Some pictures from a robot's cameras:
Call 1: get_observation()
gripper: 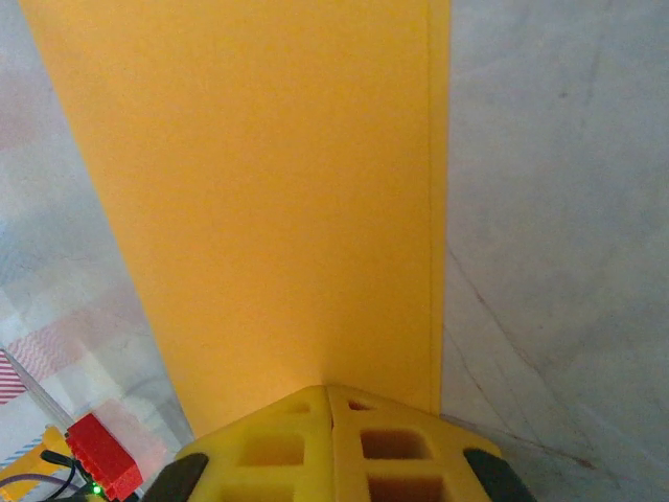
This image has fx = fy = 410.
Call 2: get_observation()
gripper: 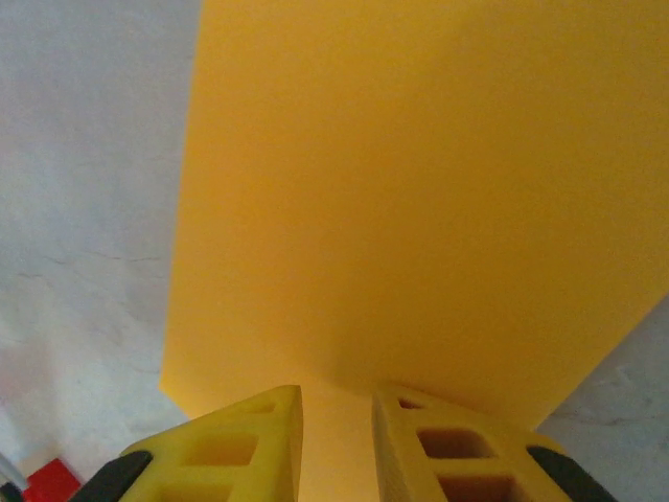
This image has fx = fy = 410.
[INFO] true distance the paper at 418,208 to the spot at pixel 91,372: 0.194 meters.
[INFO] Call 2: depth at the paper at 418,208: 0.081 meters.
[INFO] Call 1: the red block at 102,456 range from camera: 0.299 meters.
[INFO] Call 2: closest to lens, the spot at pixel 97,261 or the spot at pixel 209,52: The spot at pixel 209,52.
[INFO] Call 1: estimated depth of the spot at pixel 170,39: 0.071 meters.
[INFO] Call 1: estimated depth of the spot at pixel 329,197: 0.068 meters.
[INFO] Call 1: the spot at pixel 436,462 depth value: 0.059 meters.
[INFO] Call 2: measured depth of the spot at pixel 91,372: 0.201 meters.
